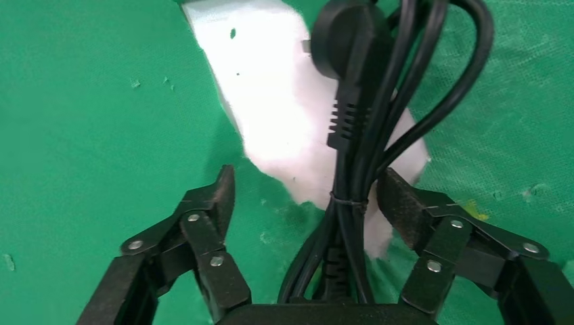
1. need distance the plug at (352, 41) to the point at (5, 242)
Measure in centimetres.
About 29.2 centimetres.
2. Of the point at (270, 194) and the plug at (352, 41), which sits deeper in the scene?
The point at (270, 194).
3. Estimate the camera's range to the point at (5, 242). Measure in centimetres.
About 22.8 centimetres.
4. How far away from the viewer does the point at (395, 288) sit in centimetres?
About 16.2 centimetres.
5. Hey, which is nearer the camera, the point at (313, 15) or the point at (47, 95)?
The point at (313, 15).
